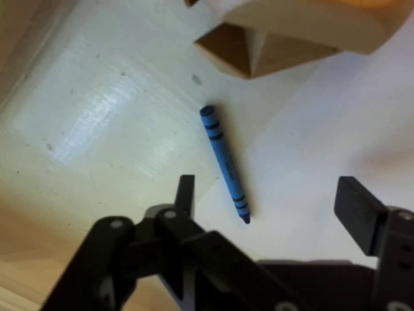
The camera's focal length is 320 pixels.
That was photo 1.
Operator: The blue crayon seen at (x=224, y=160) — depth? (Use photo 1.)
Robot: 6.6 inches
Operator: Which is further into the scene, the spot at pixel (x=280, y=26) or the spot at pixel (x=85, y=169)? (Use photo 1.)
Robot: The spot at pixel (x=85, y=169)
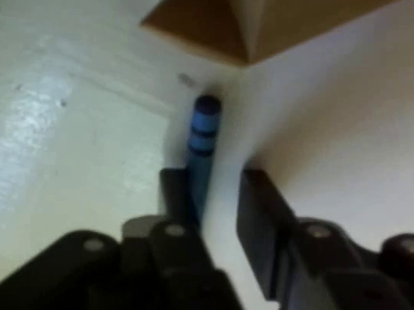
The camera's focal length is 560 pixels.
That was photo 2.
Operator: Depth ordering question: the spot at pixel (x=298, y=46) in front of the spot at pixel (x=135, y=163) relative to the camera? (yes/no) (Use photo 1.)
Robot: Yes
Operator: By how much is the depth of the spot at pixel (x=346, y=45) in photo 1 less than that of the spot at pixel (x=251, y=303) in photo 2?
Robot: 4.6 inches
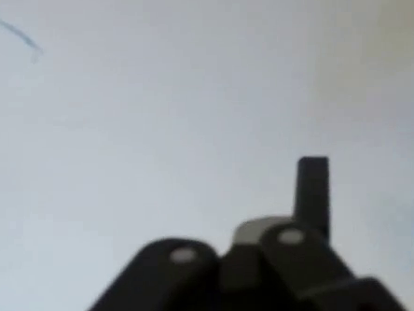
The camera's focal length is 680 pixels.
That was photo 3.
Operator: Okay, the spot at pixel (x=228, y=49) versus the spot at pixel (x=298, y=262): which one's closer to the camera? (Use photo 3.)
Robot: The spot at pixel (x=298, y=262)
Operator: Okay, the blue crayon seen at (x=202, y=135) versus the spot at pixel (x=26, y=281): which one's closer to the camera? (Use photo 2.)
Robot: The spot at pixel (x=26, y=281)
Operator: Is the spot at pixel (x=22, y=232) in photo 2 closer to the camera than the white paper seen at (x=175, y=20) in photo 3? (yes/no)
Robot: No
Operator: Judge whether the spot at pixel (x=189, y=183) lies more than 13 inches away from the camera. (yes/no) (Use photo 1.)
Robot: No
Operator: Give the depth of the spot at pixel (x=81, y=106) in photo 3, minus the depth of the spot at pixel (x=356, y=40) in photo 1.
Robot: 3.0 inches
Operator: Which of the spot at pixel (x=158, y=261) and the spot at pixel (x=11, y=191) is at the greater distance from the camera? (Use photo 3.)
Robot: The spot at pixel (x=11, y=191)
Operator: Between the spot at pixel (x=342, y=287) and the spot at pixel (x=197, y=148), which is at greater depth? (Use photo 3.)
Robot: The spot at pixel (x=197, y=148)
